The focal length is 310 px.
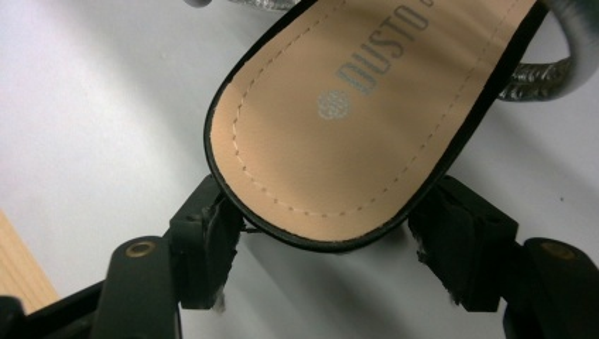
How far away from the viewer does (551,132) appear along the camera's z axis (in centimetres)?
11.7

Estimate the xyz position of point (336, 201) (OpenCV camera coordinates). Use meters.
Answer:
(0.009, 0.007, 0.069)

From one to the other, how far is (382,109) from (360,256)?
0.059m

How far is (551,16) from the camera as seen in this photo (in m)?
0.127

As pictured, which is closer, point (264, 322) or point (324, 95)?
point (324, 95)

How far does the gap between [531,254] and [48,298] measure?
0.152 m

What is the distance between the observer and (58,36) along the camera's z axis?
0.451 feet

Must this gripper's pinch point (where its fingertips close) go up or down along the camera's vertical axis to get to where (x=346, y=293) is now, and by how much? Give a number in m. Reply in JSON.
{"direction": "down", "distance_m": 0.036}

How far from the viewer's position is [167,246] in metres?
0.065

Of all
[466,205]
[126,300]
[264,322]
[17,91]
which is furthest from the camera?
[17,91]

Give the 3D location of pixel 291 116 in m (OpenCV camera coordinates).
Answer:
(-0.002, -0.013, 0.074)

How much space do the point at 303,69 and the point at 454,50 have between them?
3.9 cm

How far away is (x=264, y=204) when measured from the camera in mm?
69

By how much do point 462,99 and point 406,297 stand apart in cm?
7.0

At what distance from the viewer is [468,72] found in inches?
2.99

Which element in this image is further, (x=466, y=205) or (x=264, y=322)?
(x=264, y=322)

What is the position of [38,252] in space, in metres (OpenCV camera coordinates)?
(-0.099, 0.031, 0.116)

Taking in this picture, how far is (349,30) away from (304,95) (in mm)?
21

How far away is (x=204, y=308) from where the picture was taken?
0.231 feet

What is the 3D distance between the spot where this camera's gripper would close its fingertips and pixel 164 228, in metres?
0.061

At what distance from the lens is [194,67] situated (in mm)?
130

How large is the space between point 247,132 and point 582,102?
133mm

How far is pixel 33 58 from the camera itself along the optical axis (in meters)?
0.136

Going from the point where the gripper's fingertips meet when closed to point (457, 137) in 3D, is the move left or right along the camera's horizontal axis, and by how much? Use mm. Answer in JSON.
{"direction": "right", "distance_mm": 29}

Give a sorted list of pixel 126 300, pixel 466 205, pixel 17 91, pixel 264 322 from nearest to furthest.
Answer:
1. pixel 126 300
2. pixel 466 205
3. pixel 264 322
4. pixel 17 91

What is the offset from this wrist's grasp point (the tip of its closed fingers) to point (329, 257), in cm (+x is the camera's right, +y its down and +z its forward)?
(0.3, 2.4, 0.0)

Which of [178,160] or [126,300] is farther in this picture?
[178,160]
